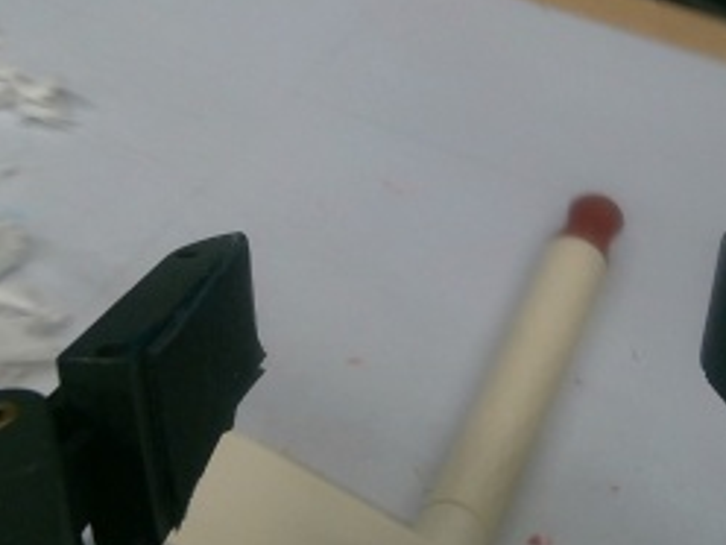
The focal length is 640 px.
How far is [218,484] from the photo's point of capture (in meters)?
0.16

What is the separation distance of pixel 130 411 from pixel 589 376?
0.568 feet

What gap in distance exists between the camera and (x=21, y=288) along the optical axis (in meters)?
0.22

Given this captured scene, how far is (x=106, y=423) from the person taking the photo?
69mm

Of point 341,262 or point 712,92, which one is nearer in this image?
point 341,262

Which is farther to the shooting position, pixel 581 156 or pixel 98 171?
pixel 581 156

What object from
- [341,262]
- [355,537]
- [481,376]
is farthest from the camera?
[341,262]

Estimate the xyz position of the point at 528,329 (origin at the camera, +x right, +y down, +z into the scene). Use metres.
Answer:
(0.056, 0.019, 0.211)

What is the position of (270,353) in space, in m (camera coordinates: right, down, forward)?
(-0.029, 0.025, 0.207)

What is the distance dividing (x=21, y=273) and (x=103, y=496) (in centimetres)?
17.2

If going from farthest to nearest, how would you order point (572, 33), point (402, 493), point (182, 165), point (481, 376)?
point (572, 33)
point (182, 165)
point (481, 376)
point (402, 493)

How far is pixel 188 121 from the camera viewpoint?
27.2 cm

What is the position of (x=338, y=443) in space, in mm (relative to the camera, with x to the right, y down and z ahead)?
(-7, 50, 190)

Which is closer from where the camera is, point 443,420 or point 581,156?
point 443,420

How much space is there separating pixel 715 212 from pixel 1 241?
278mm

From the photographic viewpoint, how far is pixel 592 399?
0.667 ft

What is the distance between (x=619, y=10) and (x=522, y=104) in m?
0.15

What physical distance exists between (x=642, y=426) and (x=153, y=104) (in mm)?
230

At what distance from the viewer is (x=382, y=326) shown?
8.50 inches

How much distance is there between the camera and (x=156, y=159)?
25.7 cm

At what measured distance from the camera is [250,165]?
259 mm

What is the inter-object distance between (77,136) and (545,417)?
0.21 m

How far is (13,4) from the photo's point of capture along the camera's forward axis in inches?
12.37
